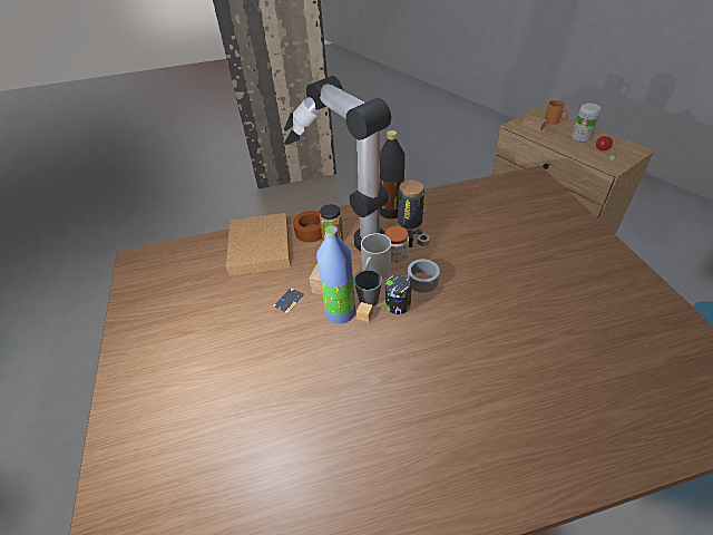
<question>which one closer to camera, the spot at pixel [364, 447] or the bottle at [391, 173]?</question>
<answer>The spot at pixel [364, 447].</answer>
<question>which one closer to camera, the jar at [410, 204] or the spot at pixel [412, 484]?</question>
<answer>The spot at pixel [412, 484].</answer>
<question>which one closer to camera, the spot at pixel [168, 298] or the spot at pixel [103, 395]?</question>
<answer>The spot at pixel [103, 395].</answer>
<question>which one closer to camera, the spot at pixel [243, 255] or the spot at pixel [436, 332]?</question>
<answer>The spot at pixel [436, 332].</answer>
<question>What's the distance from my viewpoint to the card at [289, 300]?</question>
<answer>1.35 metres.</answer>
<question>How far is the bottle at [391, 173] to the spot at pixel [243, 255]?</question>
<answer>0.55 metres.</answer>
<question>Say the depth of the spot at pixel [354, 265].</question>
<answer>1.44 metres.</answer>
<question>So how far is the card at [289, 300] from the jar at [410, 204]?</question>
<answer>0.51 metres.</answer>
